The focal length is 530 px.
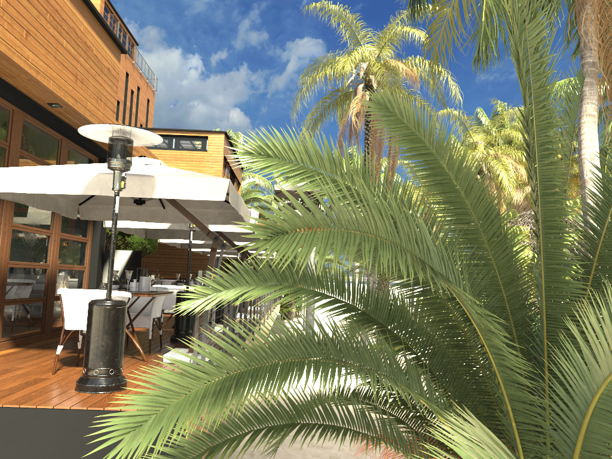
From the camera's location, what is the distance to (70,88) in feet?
21.4

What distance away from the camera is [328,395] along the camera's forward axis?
16.0ft

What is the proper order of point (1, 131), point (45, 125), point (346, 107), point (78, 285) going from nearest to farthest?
point (1, 131) < point (45, 125) < point (78, 285) < point (346, 107)

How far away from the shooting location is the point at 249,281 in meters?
3.96

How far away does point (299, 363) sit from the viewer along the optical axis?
2.67m

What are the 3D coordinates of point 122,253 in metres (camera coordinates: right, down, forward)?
(-3.57, 0.66, 10.29)

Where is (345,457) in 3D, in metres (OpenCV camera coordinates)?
(0.64, 3.89, 8.65)

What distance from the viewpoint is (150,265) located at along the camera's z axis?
2189 cm

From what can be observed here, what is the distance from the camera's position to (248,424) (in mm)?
3192

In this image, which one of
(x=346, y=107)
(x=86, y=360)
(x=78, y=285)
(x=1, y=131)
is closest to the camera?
(x=86, y=360)

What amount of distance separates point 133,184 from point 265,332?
2804mm

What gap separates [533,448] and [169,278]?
1940 centimetres

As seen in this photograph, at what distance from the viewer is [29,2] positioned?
617 centimetres

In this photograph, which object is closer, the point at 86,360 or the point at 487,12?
the point at 86,360

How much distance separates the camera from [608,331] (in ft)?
7.40

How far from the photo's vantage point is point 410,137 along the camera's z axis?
13.9 ft

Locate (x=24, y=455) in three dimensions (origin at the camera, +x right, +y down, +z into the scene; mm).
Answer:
(-1958, 1638, 3682)

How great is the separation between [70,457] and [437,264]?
2886 mm

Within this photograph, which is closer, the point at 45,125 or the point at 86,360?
the point at 86,360

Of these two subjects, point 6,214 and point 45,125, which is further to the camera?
point 45,125

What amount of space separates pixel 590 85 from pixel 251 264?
31187 mm

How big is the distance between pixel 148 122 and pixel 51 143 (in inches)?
1352

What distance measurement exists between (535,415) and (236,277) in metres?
2.19
